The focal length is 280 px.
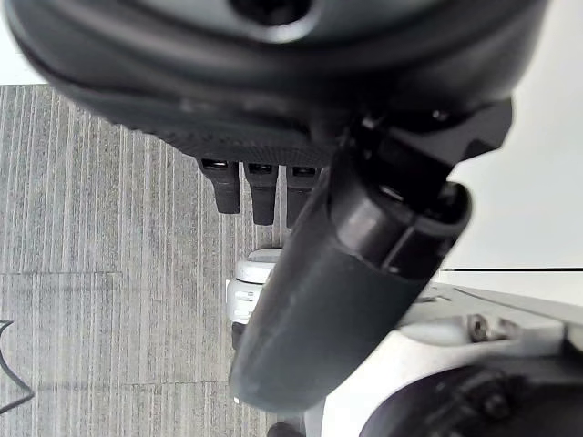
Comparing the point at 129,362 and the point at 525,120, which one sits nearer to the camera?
the point at 525,120

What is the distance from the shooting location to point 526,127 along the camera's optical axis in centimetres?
32.1

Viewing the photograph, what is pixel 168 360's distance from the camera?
592 mm

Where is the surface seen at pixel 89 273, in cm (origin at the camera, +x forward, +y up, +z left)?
(60.6, -9.6, 46.4)

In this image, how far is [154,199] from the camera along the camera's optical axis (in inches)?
24.76

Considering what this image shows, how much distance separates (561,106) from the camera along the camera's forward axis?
10.81 inches

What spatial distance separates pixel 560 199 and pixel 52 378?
0.912 metres

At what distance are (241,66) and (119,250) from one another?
2.282 feet

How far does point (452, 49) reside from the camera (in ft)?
0.136

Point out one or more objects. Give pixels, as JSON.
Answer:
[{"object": "floor", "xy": [101, 255]}]

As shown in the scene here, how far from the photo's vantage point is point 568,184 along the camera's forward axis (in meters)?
0.271

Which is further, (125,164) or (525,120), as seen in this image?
(125,164)

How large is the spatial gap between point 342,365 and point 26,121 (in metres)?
0.901

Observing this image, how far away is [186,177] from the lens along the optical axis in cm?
63.7

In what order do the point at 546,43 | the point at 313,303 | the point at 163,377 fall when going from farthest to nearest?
the point at 163,377 → the point at 546,43 → the point at 313,303

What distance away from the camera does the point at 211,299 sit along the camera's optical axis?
60.9cm

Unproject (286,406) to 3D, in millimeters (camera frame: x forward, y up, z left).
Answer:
(83, -53, 5)

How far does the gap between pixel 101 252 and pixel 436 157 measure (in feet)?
2.403
